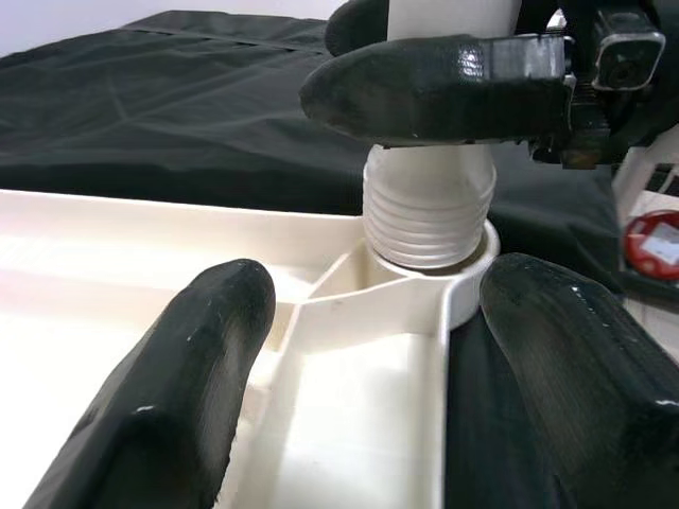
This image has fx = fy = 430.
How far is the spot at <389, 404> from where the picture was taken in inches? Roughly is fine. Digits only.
6
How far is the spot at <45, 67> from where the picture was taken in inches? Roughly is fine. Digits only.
17
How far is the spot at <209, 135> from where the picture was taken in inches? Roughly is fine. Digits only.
12
